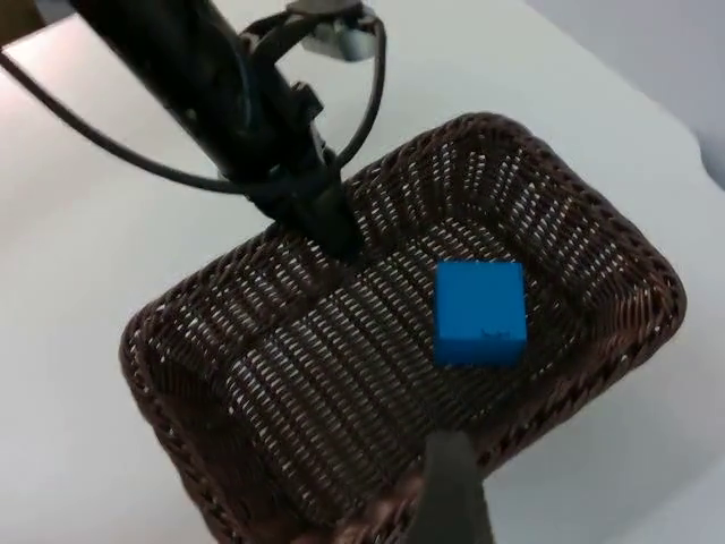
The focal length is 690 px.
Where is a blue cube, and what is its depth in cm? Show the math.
Location: (479, 295)
Opposite edges: (480, 262), (480, 364)
Apparent size = 364 − 262 = 102 px
Actual size ≈ 7.1 cm
Distance = focal length × actual size ÷ apparent size = 690 × 7.1 ÷ 102 = 48.0 cm
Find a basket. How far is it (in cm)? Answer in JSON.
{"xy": [290, 391], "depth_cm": 48.5}
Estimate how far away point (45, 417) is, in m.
0.49
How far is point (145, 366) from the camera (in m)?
0.42
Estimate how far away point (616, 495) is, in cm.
45.5
